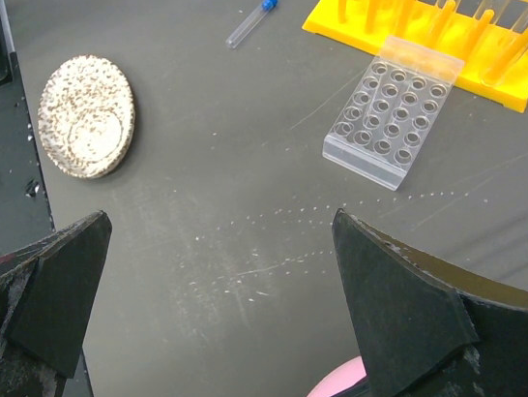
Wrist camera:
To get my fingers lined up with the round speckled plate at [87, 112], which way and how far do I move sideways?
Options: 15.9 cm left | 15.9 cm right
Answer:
15.9 cm left
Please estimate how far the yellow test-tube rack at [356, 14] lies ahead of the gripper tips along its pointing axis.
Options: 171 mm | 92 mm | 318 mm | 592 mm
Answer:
318 mm
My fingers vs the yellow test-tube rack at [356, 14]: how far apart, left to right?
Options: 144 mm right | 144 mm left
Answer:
144 mm right
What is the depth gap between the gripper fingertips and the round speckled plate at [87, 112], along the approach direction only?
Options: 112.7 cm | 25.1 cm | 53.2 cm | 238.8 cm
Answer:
25.1 cm
